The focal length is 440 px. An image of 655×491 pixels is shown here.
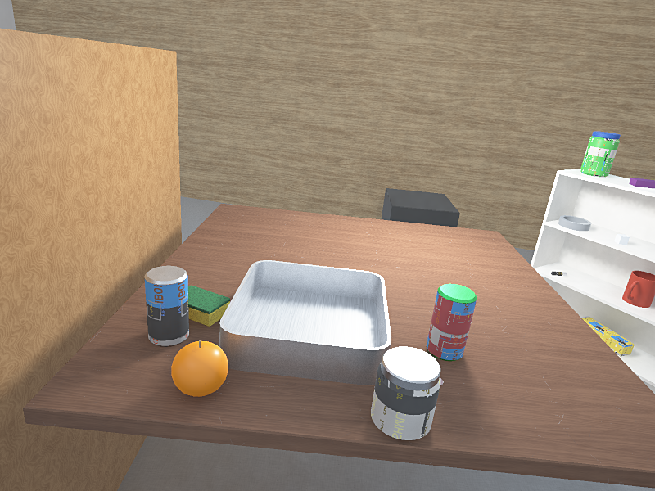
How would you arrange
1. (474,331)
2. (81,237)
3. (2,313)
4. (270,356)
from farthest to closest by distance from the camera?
(81,237) → (474,331) → (2,313) → (270,356)

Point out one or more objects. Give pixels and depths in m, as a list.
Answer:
- bin (307, 317): 0.861 m
- jar (405, 393): 0.562 m
- can (451, 322): 0.742 m

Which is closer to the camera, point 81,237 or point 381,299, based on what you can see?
point 381,299

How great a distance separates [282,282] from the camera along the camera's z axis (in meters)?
0.953

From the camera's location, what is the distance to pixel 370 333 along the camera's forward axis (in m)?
0.827

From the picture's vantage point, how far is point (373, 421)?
611mm

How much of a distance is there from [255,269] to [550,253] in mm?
1220

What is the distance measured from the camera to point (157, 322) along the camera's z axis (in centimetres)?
71.5

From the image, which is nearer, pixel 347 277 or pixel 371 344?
pixel 371 344

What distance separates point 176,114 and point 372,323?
970 millimetres

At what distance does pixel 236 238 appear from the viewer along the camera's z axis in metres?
1.220

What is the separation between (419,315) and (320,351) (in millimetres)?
313

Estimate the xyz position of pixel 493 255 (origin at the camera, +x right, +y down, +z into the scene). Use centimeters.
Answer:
(48.0, 3.0, 128.1)

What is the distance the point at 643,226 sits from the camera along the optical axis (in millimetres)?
1447

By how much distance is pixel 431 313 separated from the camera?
92.5cm

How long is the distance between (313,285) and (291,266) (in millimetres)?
63

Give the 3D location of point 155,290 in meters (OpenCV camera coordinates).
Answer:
(-0.269, 0.071, 0.694)

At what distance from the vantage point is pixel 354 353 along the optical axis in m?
0.672
